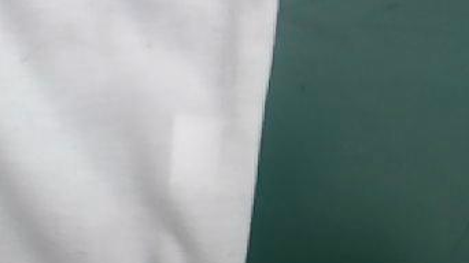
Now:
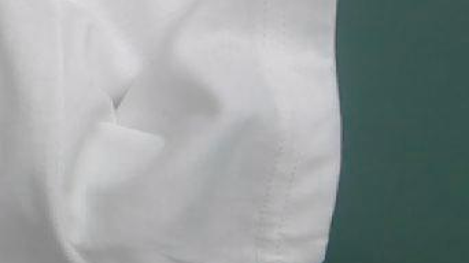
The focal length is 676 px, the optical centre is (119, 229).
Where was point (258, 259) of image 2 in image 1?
out of view
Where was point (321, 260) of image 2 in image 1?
out of view
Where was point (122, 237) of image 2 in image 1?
out of view
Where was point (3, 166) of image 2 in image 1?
out of view
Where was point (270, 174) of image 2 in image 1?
out of view
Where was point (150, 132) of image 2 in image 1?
out of view
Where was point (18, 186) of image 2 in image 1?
out of view
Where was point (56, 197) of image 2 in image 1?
out of view
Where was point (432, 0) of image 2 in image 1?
out of view
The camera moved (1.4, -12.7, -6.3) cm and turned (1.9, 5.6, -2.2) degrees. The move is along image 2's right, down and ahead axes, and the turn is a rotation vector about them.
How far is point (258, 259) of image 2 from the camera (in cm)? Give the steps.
Same point in image 1: out of view, so can't triangulate
Estimated depth ≈ 22.7 cm
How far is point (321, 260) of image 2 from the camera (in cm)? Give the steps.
Same point in image 1: out of view, so can't triangulate
Estimated depth ≈ 23.2 cm
